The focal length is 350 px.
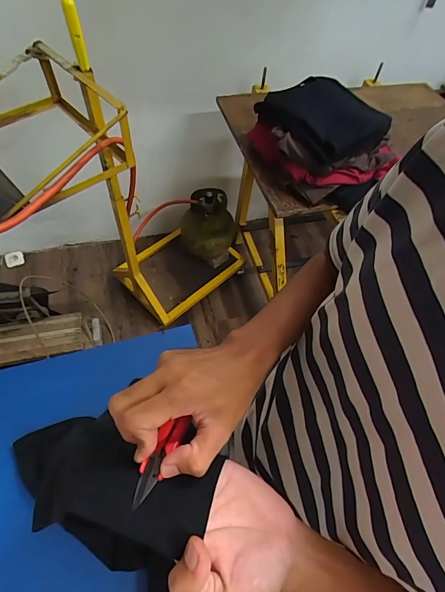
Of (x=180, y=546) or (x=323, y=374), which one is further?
(x=323, y=374)

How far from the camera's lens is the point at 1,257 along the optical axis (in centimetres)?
175.5

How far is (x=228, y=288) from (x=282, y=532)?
5.070 ft

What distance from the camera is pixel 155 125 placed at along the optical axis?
1390mm

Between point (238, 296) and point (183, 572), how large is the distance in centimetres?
163.5

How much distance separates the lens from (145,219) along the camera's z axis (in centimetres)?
169.5

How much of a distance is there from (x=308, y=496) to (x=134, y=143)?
145.7cm

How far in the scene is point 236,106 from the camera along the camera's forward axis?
120.9 centimetres

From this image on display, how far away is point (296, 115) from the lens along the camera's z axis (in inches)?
37.21

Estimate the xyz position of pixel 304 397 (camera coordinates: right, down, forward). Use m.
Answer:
(0.089, 0.111, 0.380)

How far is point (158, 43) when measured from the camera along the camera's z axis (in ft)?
2.95

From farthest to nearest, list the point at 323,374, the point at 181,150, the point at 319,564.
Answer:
the point at 181,150, the point at 323,374, the point at 319,564

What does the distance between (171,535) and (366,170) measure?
1020 mm

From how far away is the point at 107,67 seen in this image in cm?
113.4

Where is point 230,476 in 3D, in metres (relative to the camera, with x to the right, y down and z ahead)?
(0.006, 0.142, 0.272)

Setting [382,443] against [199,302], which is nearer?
[382,443]

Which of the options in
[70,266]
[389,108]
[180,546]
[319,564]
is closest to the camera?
[180,546]

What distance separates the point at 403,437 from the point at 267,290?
1452 mm

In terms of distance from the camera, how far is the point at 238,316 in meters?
1.84

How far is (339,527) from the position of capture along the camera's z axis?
0.31 m

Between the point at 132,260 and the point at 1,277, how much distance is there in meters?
0.80

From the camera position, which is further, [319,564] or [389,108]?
[389,108]

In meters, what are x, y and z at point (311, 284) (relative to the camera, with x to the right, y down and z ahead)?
(0.110, -0.015, 0.429)
